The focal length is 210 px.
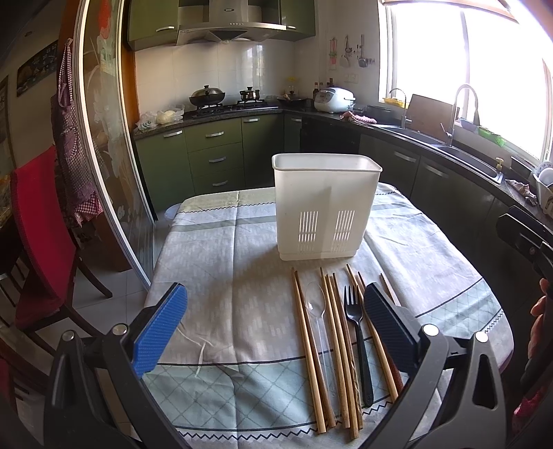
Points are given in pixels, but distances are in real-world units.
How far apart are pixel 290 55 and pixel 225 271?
2.57 meters

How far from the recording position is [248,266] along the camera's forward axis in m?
0.34

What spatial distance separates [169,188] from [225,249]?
153.2 centimetres

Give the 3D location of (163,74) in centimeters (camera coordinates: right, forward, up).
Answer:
(-107.2, 144.6, 146.3)

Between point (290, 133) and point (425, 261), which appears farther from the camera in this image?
point (290, 133)

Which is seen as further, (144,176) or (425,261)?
(144,176)

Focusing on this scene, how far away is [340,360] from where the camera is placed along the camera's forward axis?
0.20 meters

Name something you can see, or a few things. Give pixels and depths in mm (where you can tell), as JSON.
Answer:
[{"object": "red-covered chair", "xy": [37, 235]}, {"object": "checked cloth", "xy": [241, 275], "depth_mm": 322}, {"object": "black plastic fork", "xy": [358, 331], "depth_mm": 233}, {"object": "clear plastic spoon", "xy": [316, 303]}, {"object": "sliding glass door", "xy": [103, 138]}, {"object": "white plastic utensil holder", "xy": [325, 207], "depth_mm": 280}]

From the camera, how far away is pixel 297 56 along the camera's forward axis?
6.101 feet

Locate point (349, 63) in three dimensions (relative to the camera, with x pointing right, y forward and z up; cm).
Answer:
(68.2, 142.3, 147.7)

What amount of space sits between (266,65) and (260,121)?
882mm

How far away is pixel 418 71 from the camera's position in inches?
39.45

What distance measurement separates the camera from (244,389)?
0.18m

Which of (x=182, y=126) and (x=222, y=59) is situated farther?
(x=222, y=59)

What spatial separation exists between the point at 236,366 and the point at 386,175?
3.663 ft

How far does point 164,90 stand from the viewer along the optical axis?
5.076ft

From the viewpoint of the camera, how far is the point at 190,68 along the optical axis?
1.54 m

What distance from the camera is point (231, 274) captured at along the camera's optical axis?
322 millimetres
